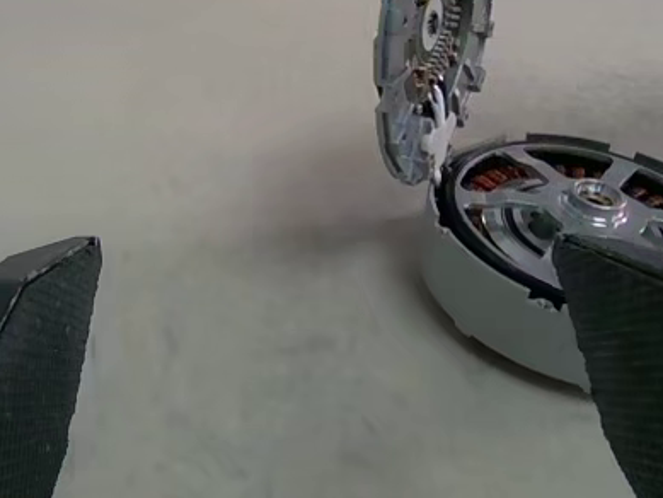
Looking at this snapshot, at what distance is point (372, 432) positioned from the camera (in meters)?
0.152

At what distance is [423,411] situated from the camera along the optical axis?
0.158m

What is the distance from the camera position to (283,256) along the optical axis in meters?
0.197

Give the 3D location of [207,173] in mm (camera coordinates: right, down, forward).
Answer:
(-42, -26, 226)

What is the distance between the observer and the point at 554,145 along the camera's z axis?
0.649ft

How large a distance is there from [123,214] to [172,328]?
0.052 metres

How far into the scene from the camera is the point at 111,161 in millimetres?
227

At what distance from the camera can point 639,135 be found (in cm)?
27.7

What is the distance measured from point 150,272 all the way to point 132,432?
0.053 meters

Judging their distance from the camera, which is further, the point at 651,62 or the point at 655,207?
the point at 651,62

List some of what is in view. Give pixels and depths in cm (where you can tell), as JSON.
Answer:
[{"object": "lid", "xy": [437, 7]}, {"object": "motor housing", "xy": [478, 301], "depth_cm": 16.1}, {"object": "spoked rotor", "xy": [595, 215], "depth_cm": 16.5}]

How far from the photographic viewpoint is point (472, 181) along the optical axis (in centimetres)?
18.0

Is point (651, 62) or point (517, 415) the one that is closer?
point (517, 415)

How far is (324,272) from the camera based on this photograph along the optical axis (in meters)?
0.193

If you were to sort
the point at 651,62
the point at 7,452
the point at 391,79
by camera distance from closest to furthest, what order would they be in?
the point at 7,452
the point at 391,79
the point at 651,62

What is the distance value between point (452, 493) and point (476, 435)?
0.053 feet

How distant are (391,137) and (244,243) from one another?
0.219 feet

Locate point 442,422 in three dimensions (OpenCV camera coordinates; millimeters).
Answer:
(24, 38, 156)
